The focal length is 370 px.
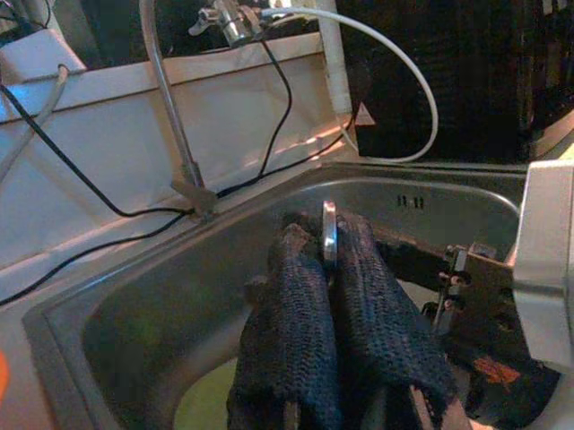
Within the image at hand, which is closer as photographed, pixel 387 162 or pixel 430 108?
pixel 430 108

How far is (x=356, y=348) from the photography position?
0.060 metres

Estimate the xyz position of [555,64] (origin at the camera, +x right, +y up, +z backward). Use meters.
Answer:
(0.377, 0.219, -0.510)

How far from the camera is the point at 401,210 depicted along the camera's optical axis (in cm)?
57.9

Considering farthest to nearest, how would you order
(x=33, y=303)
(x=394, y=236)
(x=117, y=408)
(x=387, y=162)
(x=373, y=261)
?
(x=387, y=162) > (x=33, y=303) > (x=117, y=408) > (x=394, y=236) > (x=373, y=261)

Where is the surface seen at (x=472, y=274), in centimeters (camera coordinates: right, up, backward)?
(6.3, -2.0, -12.5)

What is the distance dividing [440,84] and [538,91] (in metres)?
0.127

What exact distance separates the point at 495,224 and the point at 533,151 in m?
0.126

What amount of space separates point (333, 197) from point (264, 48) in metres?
0.282

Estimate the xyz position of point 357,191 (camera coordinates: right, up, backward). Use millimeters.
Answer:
(114, 44, -617)

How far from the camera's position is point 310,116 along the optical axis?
75.4 centimetres

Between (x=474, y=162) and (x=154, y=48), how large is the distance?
47.9cm

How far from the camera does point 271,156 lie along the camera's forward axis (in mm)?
701

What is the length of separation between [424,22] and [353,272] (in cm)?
52.9

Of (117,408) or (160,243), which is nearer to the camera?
(117,408)

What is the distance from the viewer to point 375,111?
610 mm

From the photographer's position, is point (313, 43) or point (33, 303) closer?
point (33, 303)

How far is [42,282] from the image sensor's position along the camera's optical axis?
1.507ft

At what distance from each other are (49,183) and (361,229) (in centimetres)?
48.3

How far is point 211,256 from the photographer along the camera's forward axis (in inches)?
20.76

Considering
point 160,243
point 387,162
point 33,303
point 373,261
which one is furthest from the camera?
point 387,162

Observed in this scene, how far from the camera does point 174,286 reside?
0.488 meters

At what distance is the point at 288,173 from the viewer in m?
0.686
